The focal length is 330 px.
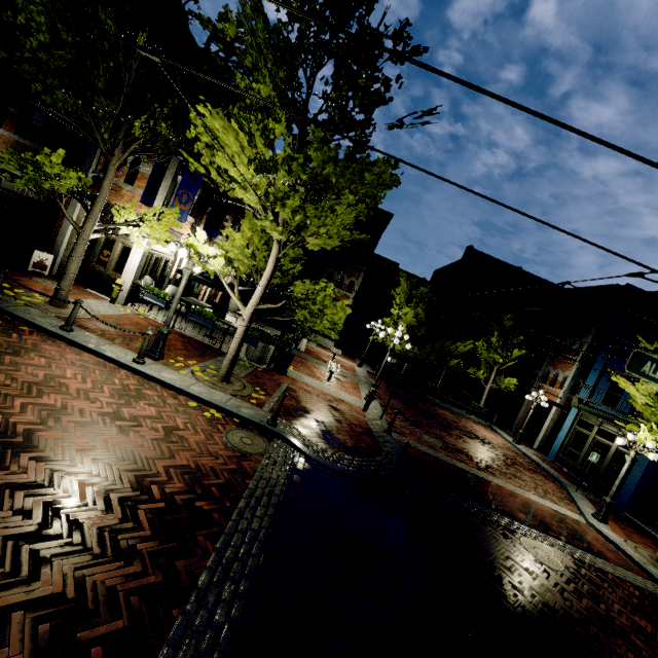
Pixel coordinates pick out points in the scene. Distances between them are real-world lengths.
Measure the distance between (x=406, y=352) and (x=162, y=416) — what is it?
19.2 metres

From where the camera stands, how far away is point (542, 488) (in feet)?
44.5

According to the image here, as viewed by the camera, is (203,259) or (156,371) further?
(203,259)

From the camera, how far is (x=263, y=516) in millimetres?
5090

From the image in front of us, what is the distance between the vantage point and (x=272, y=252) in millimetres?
8609

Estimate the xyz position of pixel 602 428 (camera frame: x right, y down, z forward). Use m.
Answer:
(14.90, 5.40, 17.89)

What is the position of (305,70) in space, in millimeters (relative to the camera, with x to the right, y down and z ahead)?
(-510, -5698, 7250)

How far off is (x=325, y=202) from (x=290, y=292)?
88.1 inches

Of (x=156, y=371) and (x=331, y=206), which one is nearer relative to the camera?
(x=331, y=206)

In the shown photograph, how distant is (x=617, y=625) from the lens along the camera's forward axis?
20.8ft

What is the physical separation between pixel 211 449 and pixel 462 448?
38.6ft

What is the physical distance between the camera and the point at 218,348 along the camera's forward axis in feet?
41.7

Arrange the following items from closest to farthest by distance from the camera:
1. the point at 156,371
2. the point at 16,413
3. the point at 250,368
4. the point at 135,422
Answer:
the point at 16,413
the point at 135,422
the point at 156,371
the point at 250,368

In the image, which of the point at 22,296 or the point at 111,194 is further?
the point at 111,194

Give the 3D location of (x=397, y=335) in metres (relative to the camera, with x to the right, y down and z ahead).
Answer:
(2.95, 0.29, 14.17)

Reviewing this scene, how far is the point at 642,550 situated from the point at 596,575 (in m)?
4.85

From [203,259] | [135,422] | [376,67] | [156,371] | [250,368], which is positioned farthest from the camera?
[250,368]

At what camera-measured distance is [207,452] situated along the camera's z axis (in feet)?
20.0

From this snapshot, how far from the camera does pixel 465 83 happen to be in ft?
7.02

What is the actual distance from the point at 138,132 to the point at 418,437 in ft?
44.8

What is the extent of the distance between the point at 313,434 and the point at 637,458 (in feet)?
54.0

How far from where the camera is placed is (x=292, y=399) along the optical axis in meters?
10.6

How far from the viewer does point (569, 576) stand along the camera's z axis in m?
7.41
